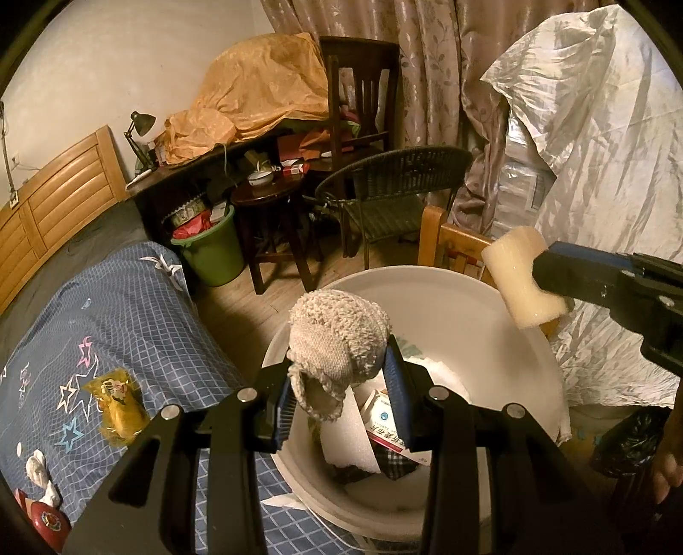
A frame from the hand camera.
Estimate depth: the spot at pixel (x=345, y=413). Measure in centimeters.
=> The spot at pixel (x=345, y=413) sits about 28.5 centimeters away.
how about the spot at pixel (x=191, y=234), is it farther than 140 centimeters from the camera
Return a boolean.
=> False
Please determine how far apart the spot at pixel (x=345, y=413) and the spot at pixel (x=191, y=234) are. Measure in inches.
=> My estimate is 39.8 inches.
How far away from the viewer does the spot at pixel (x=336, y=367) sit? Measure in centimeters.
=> 9.3 centimeters or so.
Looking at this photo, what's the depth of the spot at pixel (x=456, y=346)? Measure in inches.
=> Roughly 11.8 inches from the viewpoint.
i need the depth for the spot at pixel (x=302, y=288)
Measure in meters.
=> 1.113 meters from the camera.
